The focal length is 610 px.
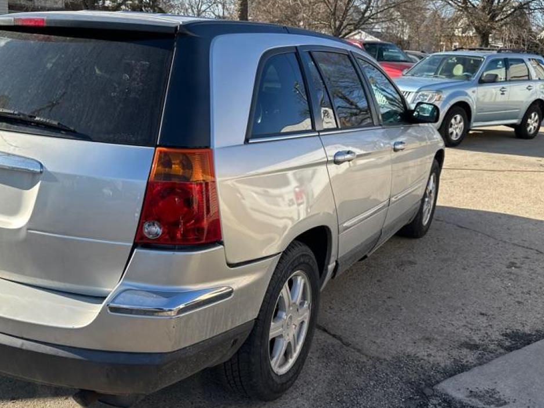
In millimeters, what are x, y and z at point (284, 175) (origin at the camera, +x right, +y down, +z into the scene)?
(54, -126, 2777)

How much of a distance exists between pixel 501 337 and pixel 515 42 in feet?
148

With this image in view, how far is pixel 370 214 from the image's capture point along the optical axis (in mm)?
3954

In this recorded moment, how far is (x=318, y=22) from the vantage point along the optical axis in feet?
114

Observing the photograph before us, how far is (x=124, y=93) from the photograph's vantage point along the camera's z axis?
92.4 inches

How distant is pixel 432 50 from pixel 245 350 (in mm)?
52677

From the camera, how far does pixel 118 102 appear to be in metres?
2.33

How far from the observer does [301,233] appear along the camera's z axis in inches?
116

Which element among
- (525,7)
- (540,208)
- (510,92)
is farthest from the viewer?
(525,7)

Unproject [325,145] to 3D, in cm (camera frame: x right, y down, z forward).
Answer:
(28, -30, 323)

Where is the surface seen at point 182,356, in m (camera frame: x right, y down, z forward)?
(-0.34, 0.58, 2.31)

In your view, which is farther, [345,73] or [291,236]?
[345,73]

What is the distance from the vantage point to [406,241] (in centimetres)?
581

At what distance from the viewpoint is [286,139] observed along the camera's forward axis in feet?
9.56

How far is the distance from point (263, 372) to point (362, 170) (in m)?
1.39

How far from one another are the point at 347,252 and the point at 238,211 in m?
1.40

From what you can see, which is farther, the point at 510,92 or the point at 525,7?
the point at 525,7

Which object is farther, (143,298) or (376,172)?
(376,172)

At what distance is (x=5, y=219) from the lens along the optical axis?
90.8 inches

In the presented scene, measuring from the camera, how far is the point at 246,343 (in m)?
2.76

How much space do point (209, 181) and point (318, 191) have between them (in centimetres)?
90

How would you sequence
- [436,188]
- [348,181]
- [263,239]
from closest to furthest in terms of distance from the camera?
[263,239], [348,181], [436,188]

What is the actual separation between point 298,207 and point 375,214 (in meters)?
1.29
